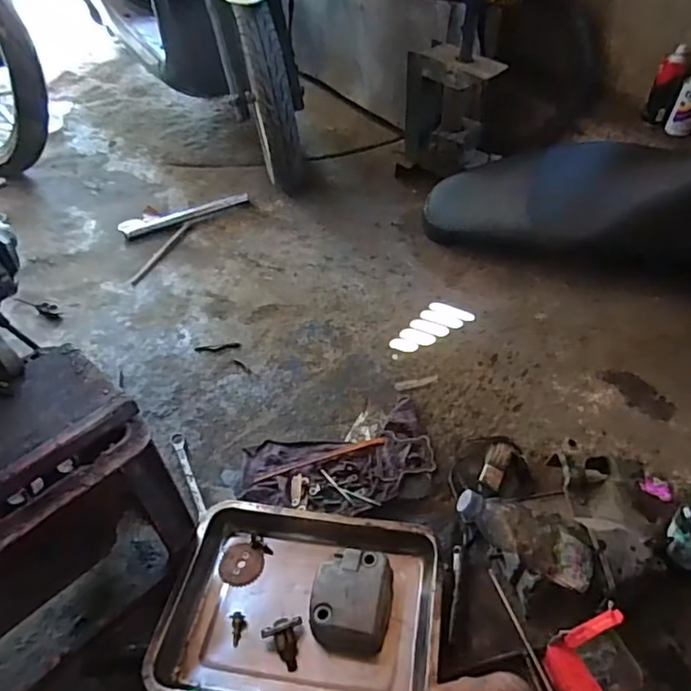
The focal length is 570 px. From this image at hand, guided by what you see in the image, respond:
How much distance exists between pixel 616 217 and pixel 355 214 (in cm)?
65.5

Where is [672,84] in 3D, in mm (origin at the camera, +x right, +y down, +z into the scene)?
(797, -635, 1338)

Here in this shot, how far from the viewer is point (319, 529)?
831 mm

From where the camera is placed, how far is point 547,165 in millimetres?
1278

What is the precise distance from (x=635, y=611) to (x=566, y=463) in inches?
8.30

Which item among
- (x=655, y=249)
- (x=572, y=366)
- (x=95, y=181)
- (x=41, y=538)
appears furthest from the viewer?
(x=95, y=181)

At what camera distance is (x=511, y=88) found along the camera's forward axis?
1592mm

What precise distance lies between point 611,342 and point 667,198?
0.340 meters

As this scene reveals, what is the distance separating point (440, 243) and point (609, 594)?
36.92 inches

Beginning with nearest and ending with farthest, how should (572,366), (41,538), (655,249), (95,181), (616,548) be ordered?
1. (41,538)
2. (616,548)
3. (572,366)
4. (655,249)
5. (95,181)

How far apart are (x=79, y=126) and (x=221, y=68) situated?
2.153 feet

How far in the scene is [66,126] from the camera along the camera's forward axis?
6.169ft

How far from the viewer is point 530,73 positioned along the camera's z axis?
155.7cm

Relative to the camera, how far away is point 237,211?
1.544 meters

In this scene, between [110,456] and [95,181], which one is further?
[95,181]

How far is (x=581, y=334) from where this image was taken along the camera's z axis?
1.130 meters

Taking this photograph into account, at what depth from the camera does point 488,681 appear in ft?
0.645

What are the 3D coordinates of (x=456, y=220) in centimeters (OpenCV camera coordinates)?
(27.9, -31.0, 140.0)

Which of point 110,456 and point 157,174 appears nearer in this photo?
point 110,456

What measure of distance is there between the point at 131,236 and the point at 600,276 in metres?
1.141

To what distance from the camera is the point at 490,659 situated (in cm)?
71.2

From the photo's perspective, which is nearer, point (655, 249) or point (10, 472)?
point (10, 472)

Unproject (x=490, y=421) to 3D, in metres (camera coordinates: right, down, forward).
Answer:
(0.255, 0.133, 0.973)
